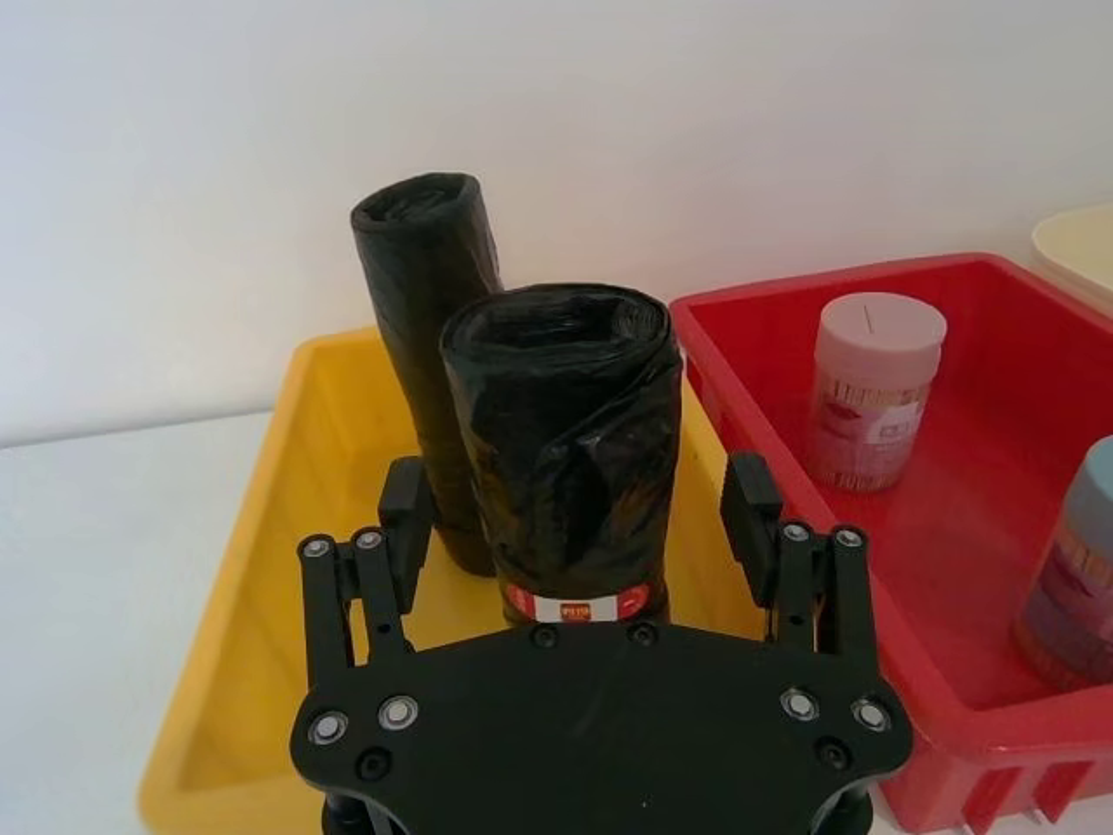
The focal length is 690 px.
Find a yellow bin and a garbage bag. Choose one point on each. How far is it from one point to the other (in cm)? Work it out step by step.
Yellow bin: pixel (261, 555), depth ~ 25.0 cm
Garbage bag: pixel (567, 418), depth ~ 13.4 cm
Offset across the image ~ 12.1 cm
Depth offset = 25.0 - 13.4 = 11.6 cm
Distance = sqrt(offset across the image**2 + depth offset**2) = sqrt(12.1**2 + 11.6**2) = 16.8 cm
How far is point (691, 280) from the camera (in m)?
0.443
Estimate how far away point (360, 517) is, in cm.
36.1
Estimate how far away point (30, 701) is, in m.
0.294
